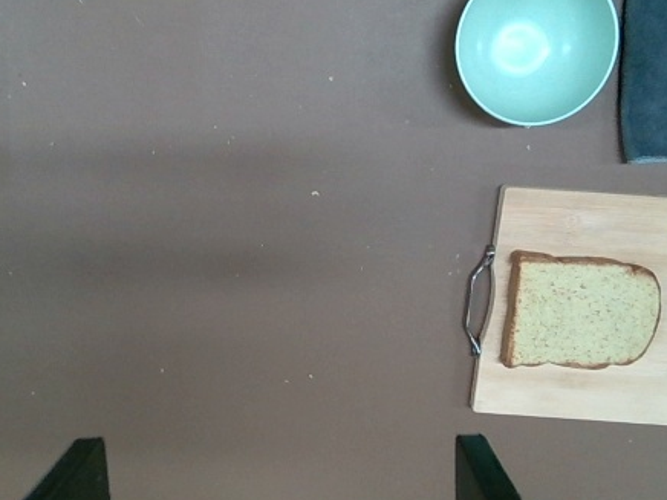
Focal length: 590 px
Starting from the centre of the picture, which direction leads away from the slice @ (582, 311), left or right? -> left
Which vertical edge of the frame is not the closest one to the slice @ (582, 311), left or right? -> left
